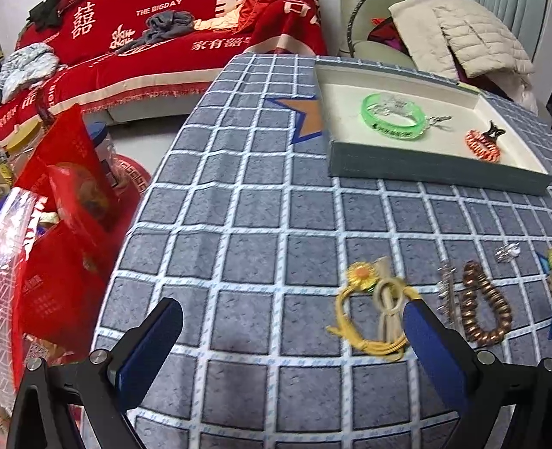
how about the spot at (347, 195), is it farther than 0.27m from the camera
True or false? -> False
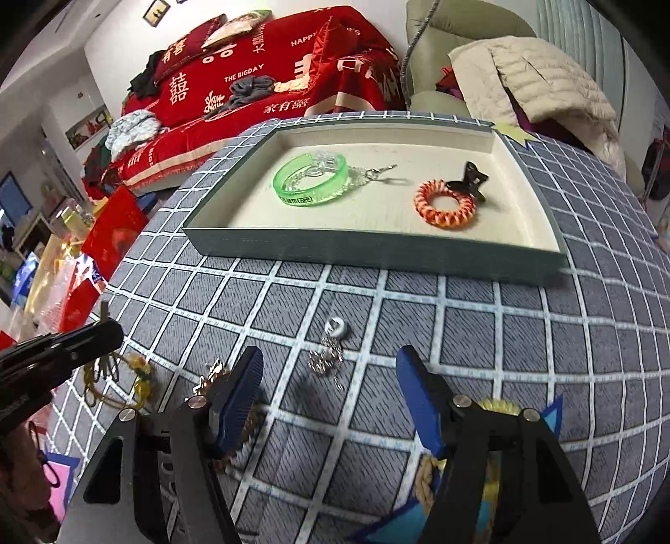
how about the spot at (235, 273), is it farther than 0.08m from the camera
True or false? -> True
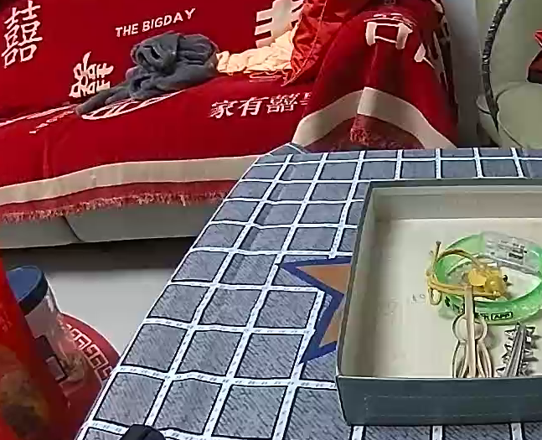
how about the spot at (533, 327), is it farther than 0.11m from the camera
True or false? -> True
